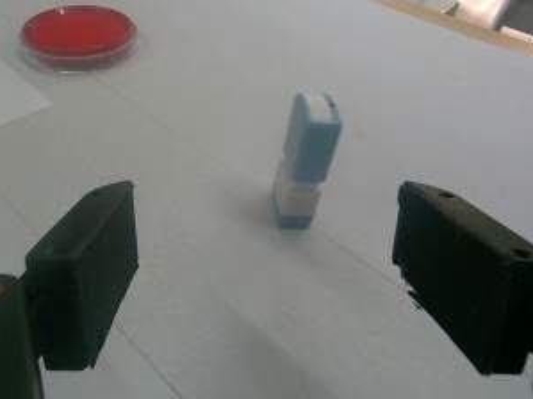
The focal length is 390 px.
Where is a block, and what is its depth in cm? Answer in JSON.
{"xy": [314, 127], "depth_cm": 14.4}
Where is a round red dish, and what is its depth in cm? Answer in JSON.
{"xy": [77, 38], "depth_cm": 27.1}
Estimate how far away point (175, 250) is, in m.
0.17
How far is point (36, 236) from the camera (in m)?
0.17
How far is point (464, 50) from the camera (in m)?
0.34
